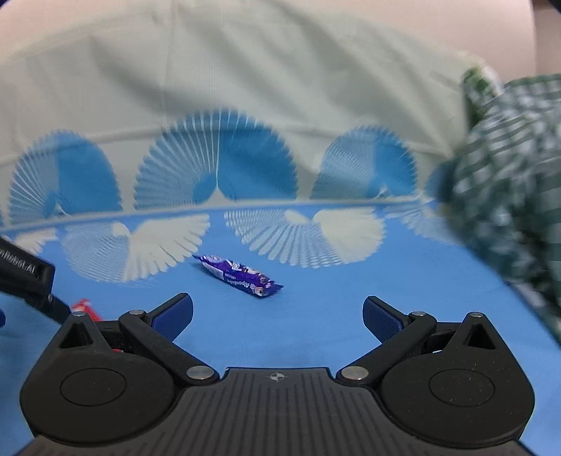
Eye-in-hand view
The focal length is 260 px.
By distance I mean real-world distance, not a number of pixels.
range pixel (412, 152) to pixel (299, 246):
34 centimeters
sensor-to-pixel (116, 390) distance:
4 centimeters
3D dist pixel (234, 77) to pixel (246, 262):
29 centimeters
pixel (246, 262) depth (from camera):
35 centimeters
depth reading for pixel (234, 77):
37 centimeters
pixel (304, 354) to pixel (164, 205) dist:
33 centimeters
